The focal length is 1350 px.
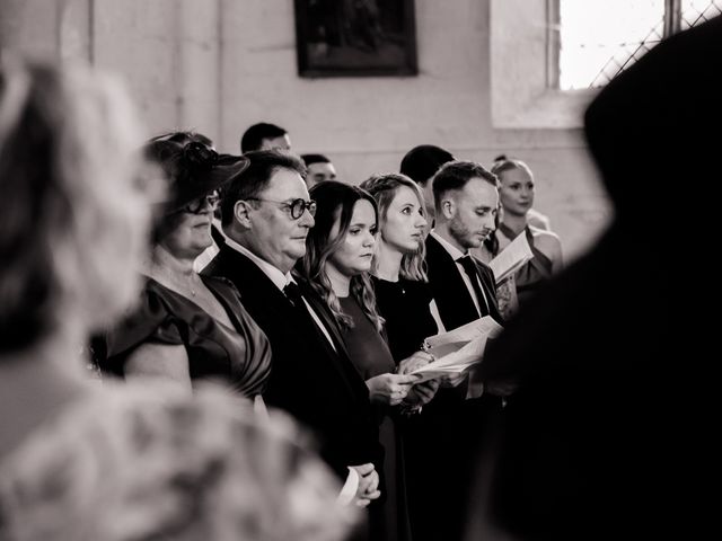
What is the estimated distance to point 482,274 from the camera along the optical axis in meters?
6.25

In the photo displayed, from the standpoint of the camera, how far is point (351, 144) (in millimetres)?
10250

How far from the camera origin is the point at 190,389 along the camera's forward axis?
3564 mm

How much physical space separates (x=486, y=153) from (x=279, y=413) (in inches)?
252

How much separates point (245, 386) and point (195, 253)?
1.34 feet

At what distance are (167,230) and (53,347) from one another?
2.56 meters

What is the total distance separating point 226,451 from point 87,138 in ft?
1.09

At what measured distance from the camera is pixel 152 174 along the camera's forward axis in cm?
370

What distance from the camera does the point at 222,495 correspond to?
1295mm

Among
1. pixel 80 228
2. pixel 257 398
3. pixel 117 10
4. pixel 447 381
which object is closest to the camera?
pixel 80 228

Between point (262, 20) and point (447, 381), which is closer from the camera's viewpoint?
point (447, 381)

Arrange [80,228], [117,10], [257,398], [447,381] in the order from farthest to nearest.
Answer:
1. [117,10]
2. [447,381]
3. [257,398]
4. [80,228]

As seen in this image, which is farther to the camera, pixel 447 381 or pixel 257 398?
pixel 447 381

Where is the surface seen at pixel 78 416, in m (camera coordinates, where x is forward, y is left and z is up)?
(1.27, 0.27, -0.14)

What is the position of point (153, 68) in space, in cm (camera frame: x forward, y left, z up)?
(995, 152, 149)

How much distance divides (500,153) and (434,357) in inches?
206

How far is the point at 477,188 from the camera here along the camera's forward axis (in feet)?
21.0

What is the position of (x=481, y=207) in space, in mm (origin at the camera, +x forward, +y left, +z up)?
(6320, -561, 292)

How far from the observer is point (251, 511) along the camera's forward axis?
4.27ft

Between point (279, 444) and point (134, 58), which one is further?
point (134, 58)

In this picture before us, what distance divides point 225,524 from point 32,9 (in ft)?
29.8

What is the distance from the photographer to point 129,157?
1341 mm

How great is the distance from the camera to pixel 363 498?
14.4 feet
